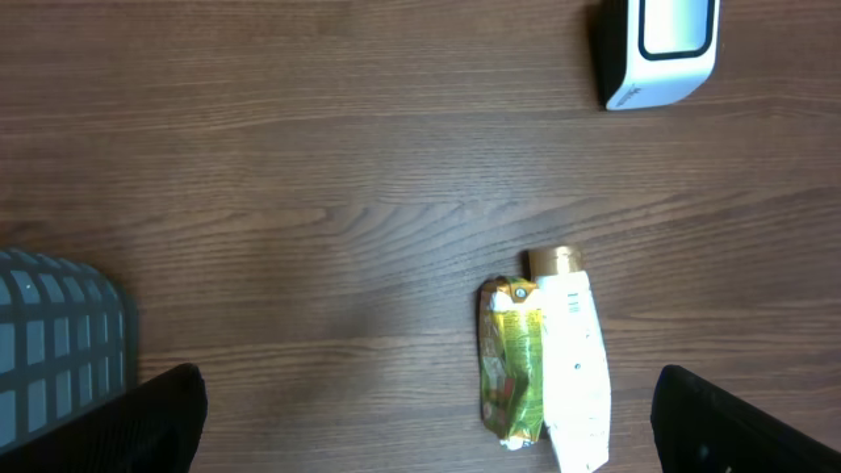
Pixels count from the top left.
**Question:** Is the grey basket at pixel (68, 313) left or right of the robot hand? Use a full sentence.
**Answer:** The grey basket lies to the gripper's left.

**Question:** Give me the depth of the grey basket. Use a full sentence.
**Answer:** Relative to the camera, the grey basket sits at a depth of 28.2 centimetres.

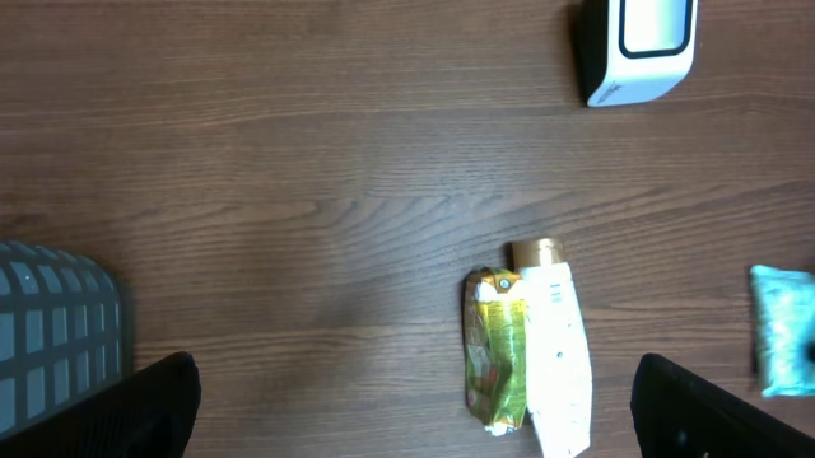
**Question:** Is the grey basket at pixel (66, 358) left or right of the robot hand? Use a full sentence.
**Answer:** The grey basket lies to the gripper's left.

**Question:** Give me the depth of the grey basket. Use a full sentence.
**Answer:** Relative to the camera, the grey basket sits at a depth of 27.8 centimetres.

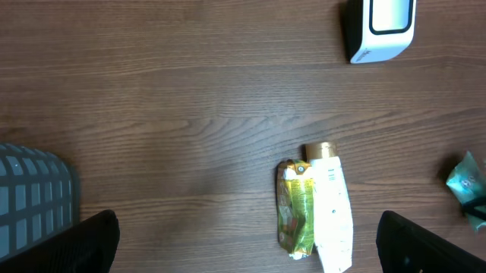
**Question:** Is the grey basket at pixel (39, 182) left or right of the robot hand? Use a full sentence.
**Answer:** The grey basket lies to the gripper's left.

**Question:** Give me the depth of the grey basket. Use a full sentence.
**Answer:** Relative to the camera, the grey basket sits at a depth of 28.2 centimetres.

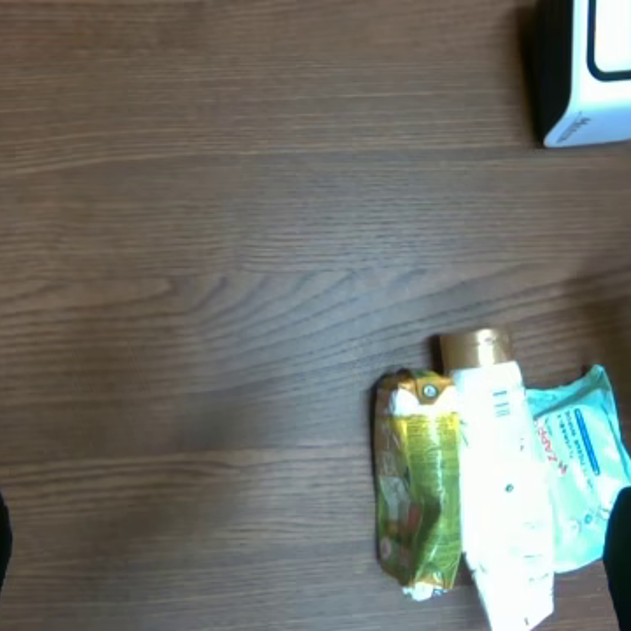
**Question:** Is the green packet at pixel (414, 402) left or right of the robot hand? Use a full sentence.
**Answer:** The green packet at pixel (414, 402) lies to the gripper's right.

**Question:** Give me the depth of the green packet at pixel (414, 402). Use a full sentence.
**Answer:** Relative to the camera, the green packet at pixel (414, 402) sits at a depth of 36.1 centimetres.

